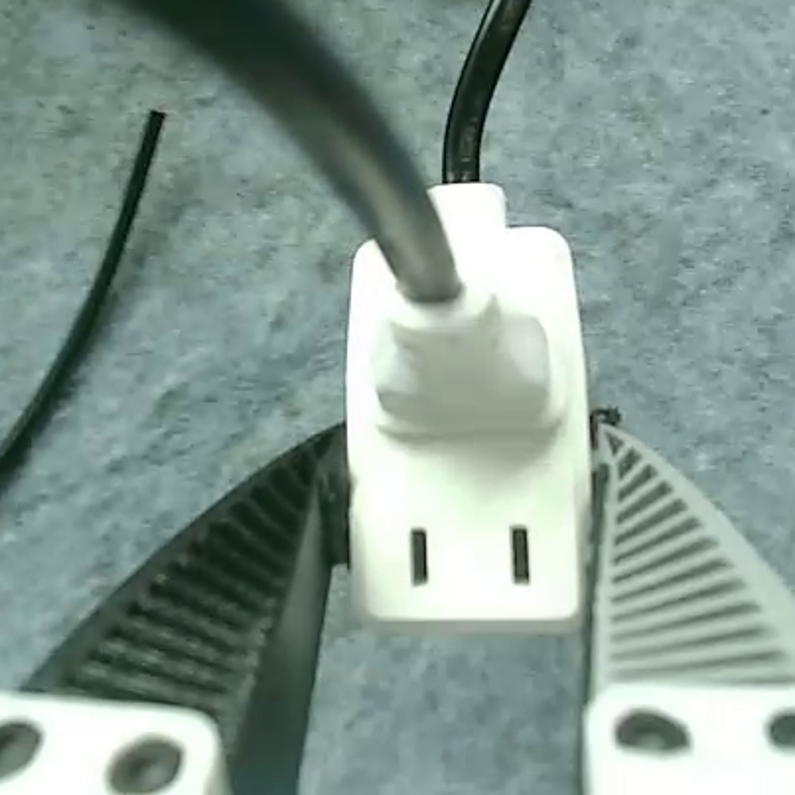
The estimated width of the white socket block at (464, 391) is 3.0 centimeters.
The z-distance from the camera to the white socket block at (464, 391) is 9.9 centimeters.
Based on the photo, the length of the white socket block at (464, 391) is estimated at 5.5 centimeters.
